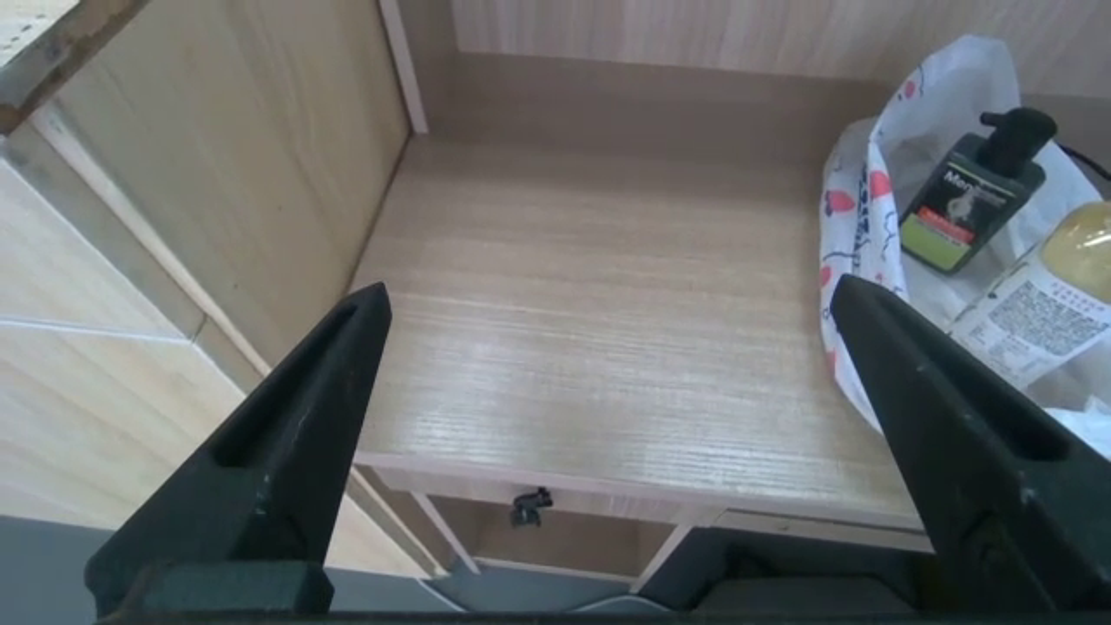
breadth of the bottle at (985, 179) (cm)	5.9
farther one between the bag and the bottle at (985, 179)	bag
